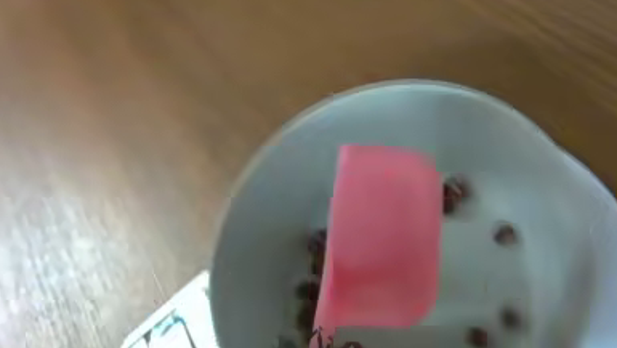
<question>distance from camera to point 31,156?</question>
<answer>38.0 centimeters</answer>
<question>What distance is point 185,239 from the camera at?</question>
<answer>29.5 centimeters</answer>
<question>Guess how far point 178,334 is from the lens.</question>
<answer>24.7 centimeters</answer>
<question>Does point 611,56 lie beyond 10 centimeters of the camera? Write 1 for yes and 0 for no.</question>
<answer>1</answer>
